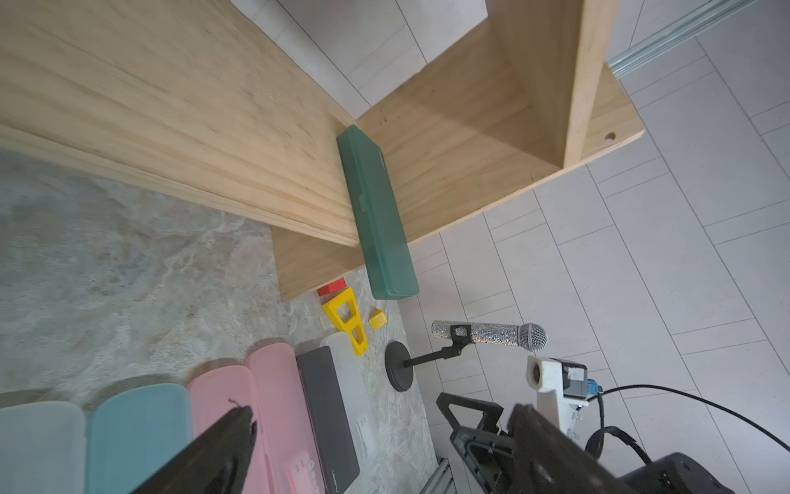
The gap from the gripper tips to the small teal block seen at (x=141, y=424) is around 0.295 m.
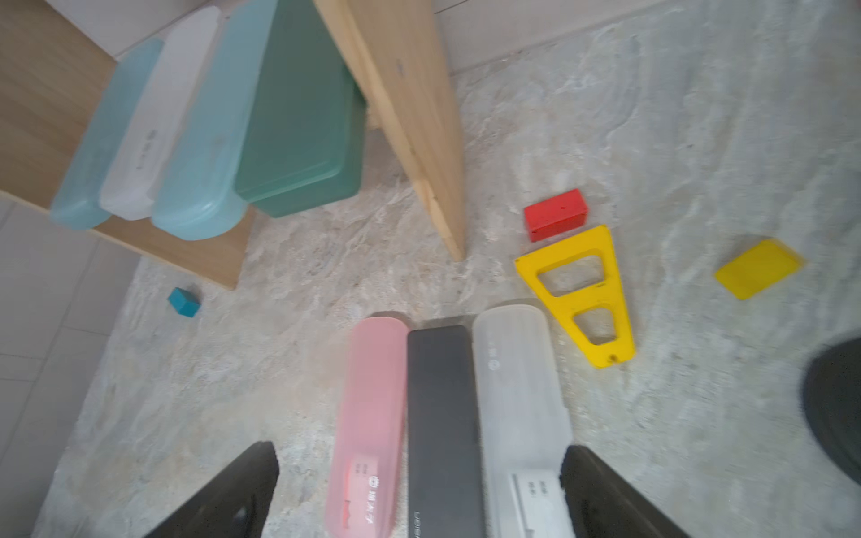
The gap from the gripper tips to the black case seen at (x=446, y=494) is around 0.224 m.
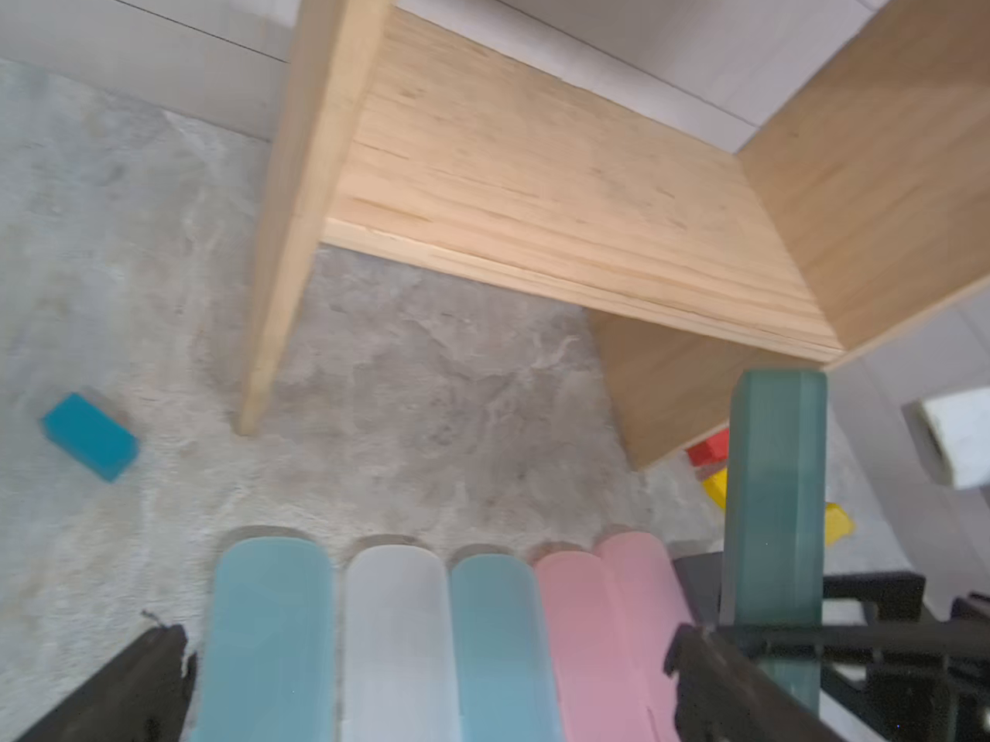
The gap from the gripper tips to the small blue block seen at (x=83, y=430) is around 0.307 m.
